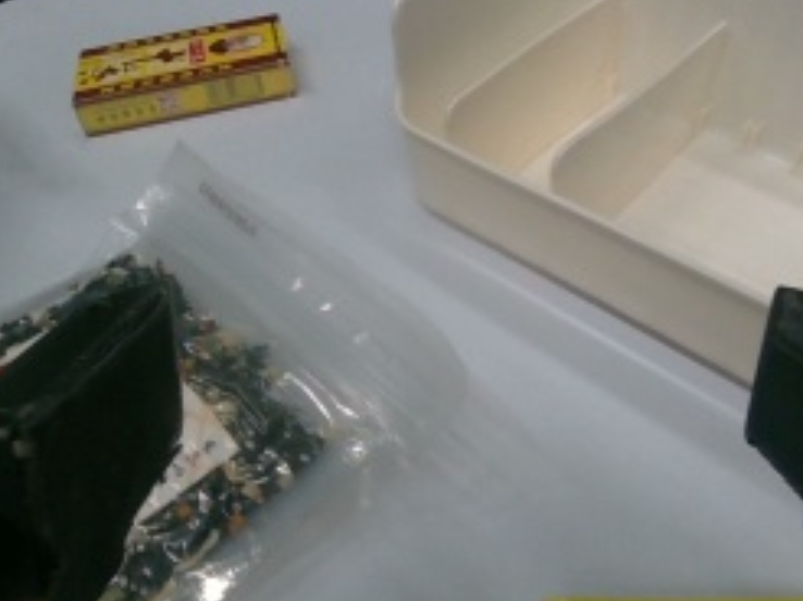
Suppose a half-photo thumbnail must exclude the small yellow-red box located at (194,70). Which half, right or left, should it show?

Right

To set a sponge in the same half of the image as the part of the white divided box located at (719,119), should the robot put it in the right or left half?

Right

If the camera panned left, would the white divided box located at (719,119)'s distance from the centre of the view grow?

Yes

